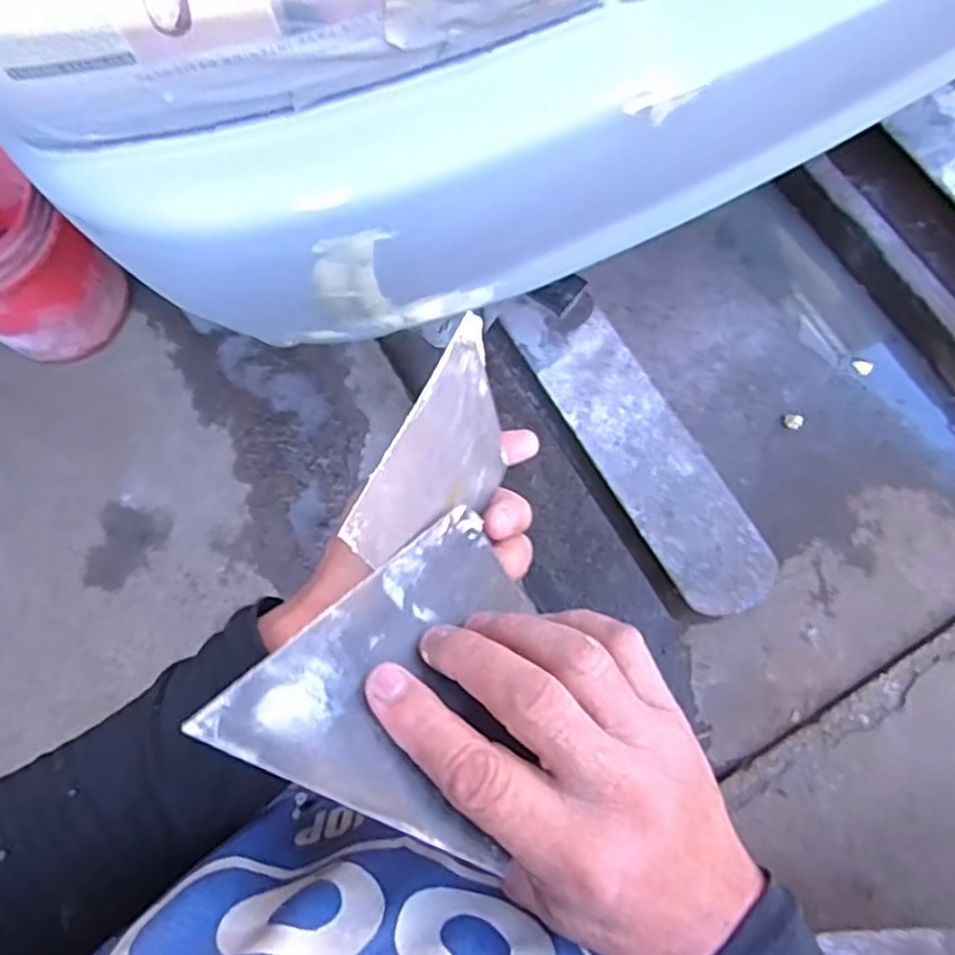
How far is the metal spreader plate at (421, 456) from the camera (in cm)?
31.2
